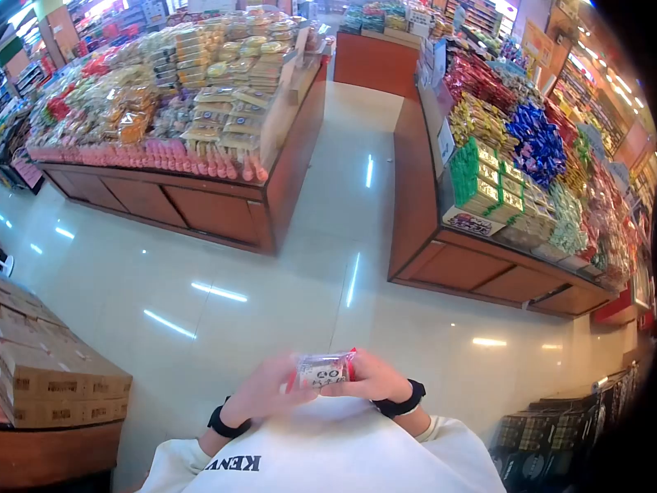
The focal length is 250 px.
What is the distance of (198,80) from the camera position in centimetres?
76.8

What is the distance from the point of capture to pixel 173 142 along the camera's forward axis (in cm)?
79.6

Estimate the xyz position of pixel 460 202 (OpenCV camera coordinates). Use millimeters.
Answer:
(518, -161, 871)

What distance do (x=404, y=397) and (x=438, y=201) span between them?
93.4 centimetres

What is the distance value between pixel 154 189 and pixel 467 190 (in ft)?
5.31

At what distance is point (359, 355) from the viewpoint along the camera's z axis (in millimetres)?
298

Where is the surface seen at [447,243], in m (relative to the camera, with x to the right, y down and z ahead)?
(0.573, -0.013, 1.112)

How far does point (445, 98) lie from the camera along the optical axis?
106.4cm

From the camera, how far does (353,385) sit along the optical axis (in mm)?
272

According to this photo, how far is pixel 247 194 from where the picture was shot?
3.347ft

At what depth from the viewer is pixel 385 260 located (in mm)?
1758

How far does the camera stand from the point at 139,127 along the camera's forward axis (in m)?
0.76

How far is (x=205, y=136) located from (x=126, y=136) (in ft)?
1.52

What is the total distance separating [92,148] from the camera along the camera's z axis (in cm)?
82.6

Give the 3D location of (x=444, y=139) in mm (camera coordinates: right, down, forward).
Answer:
(587, -509, 1062)
